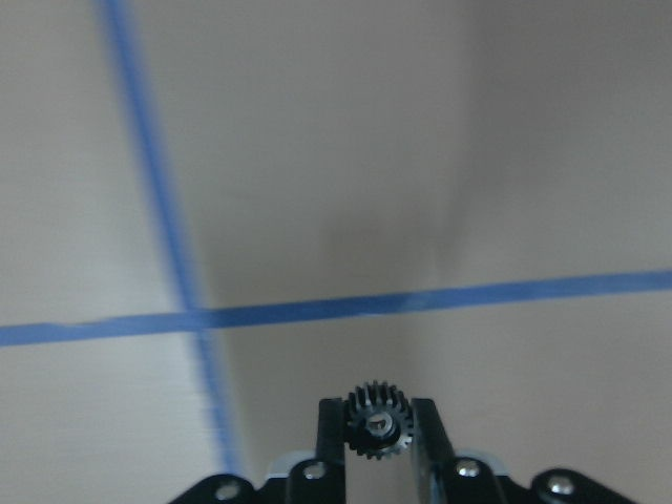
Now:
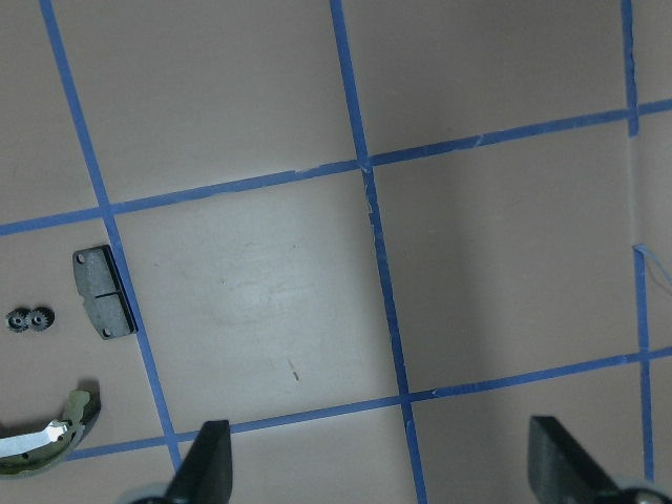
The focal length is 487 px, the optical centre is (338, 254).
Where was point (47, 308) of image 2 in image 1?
out of view
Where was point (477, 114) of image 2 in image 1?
[450, 252]
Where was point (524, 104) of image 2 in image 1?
[541, 242]
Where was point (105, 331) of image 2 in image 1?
out of view
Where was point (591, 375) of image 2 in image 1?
out of view
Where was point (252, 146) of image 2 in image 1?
[18, 268]
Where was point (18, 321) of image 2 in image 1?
out of view
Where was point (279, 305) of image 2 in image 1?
out of view
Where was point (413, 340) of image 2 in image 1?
out of view
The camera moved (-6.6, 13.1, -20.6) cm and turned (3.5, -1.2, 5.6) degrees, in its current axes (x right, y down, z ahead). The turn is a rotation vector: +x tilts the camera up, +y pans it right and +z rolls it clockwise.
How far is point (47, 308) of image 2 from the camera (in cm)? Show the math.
In image 1: out of view, so can't triangulate
Estimated depth ≈ 46.4 cm
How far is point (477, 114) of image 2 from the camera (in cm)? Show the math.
In image 1: (450, 252)
Lens distortion: small
Without the rotation = (450, 252) rotated by (-3.5, 1.2, -5.6) degrees = (462, 270)
Shift in y = 270 − 114 = 156 px
Pixels from centre = 270 − 254 = 16 px
Depth = (focal length × move down − pixels from centre × move ahead) ÷ shift = (487 × 13.1 − 16 × (-20.6)) ÷ 156 = (6379.7 − (-329.6)) ÷ 156 = 6709.3 ÷ 156 = 43.0 cm
